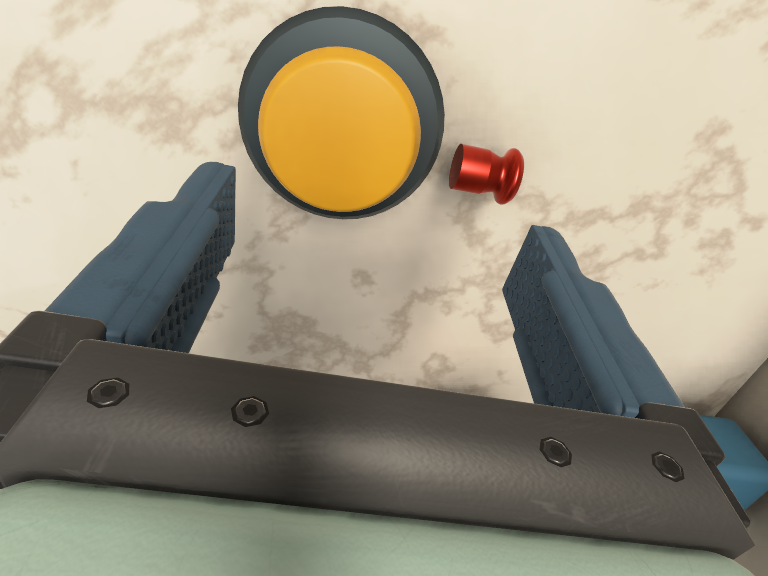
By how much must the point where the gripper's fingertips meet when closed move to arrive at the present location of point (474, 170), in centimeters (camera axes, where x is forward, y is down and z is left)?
(6.2, -3.7, -4.4)

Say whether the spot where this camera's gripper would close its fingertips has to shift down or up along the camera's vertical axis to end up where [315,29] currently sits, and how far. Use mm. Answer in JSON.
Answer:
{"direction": "up", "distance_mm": 102}

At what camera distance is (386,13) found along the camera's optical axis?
0.213m

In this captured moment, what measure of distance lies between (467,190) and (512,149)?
0.096 feet

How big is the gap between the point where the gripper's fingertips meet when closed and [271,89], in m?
0.103

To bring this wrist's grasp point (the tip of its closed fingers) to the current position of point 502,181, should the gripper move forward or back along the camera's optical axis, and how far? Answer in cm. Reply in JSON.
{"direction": "forward", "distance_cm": 6.7}

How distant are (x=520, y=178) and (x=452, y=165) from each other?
3.5 centimetres

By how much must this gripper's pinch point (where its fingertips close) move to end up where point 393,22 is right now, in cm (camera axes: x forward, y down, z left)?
(6.3, -10.7, -0.6)

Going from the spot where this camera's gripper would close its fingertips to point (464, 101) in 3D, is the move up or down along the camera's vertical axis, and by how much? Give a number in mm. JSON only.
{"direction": "up", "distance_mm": 78}

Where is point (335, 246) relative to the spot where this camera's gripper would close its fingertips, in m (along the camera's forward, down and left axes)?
(0.129, -0.007, 0.029)

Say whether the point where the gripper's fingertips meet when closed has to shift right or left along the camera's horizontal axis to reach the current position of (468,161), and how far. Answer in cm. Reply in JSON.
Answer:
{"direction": "right", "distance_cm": 4.1}

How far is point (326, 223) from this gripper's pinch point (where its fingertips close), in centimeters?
12.7

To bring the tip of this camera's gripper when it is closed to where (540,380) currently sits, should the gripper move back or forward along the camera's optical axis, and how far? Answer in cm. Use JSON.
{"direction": "back", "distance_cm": 2.8}

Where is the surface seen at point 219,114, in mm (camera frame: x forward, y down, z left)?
(237, -90, 85)

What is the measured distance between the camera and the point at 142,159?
249 mm

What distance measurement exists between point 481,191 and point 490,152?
0.061ft

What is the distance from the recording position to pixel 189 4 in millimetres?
209

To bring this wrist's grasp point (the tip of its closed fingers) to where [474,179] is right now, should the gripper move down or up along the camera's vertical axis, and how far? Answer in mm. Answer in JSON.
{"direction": "up", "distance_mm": 33}

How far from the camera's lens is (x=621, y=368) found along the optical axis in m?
0.099

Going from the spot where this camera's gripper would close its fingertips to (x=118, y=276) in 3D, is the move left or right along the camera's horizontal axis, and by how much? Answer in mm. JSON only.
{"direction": "left", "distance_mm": 50}
